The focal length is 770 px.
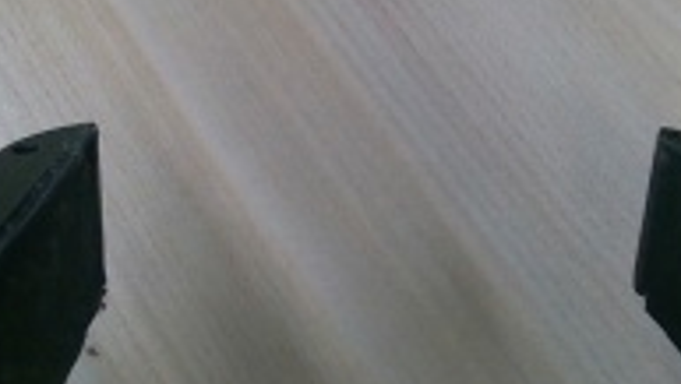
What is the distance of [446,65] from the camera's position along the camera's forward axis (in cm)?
14.3

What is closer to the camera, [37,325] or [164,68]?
[37,325]

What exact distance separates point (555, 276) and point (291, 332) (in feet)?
0.153

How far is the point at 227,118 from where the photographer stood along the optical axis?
5.38 inches

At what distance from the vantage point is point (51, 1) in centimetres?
13.7

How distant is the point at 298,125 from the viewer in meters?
0.138

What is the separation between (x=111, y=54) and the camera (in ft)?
0.448

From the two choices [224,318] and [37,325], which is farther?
[224,318]

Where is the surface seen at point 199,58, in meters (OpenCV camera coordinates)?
(-0.026, -0.025, 0.138)

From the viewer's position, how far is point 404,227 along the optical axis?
0.447 feet

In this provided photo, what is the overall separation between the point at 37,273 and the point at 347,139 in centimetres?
7.2

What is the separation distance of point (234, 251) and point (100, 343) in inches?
1.04

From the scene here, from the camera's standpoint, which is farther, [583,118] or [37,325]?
[583,118]

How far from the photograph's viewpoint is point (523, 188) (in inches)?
5.50

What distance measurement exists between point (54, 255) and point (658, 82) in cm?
11.5

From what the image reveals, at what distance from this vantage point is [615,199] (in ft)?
0.463

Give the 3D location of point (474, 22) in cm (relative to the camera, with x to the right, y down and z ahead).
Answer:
(2.5, -3.2, 14.5)

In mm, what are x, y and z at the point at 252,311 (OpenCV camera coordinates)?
(-15, 20, 131)

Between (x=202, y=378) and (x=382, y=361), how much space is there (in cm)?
3.0

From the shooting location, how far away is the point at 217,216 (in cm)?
13.3

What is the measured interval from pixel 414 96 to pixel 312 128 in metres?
0.020
